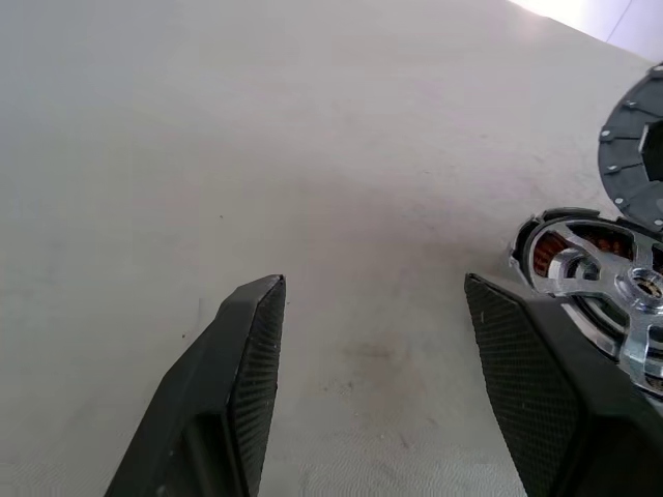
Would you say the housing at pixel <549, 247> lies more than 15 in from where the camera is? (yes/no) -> no
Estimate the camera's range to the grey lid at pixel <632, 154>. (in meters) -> 0.153 m or so.
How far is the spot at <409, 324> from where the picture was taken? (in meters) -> Maybe 0.161 m.
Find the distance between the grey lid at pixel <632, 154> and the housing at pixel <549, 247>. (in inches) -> Around 1.9 in.
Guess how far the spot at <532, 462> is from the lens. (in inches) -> I'd estimate 2.7 in.
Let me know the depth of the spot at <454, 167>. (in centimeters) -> It's about 25.2 cm away.
